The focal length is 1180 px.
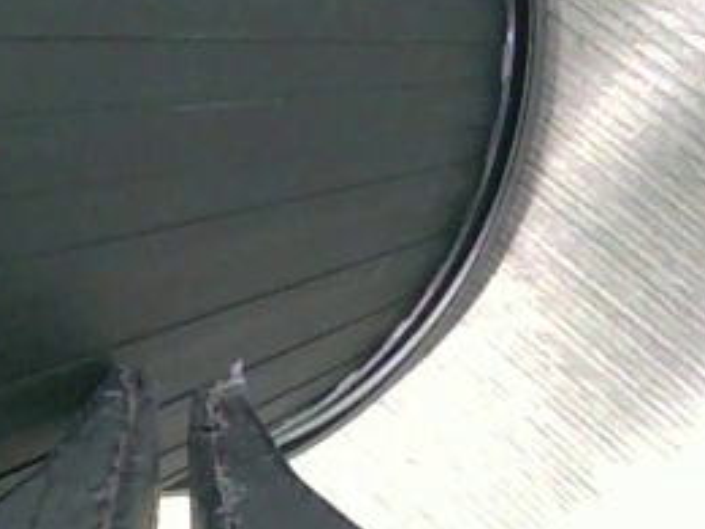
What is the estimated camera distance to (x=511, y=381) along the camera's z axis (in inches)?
10.95

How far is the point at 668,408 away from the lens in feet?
0.881

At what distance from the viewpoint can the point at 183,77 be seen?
0.149m

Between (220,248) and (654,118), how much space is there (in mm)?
130

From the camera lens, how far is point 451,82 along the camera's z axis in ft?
0.755

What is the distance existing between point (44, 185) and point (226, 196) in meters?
0.038

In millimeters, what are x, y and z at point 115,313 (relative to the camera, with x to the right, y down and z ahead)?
(-30, 6, 144)

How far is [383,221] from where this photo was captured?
8.48 inches

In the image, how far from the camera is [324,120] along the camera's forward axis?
0.185m

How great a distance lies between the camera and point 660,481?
271 mm

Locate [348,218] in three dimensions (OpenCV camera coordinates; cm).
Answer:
(-0.1, -0.8, 20.2)

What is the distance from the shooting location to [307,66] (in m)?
0.178

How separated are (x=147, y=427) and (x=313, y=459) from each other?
16.5cm

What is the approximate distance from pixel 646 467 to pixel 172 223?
0.518ft

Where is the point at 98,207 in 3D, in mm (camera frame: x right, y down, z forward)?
(-30, -7, 137)

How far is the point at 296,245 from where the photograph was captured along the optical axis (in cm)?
18.4
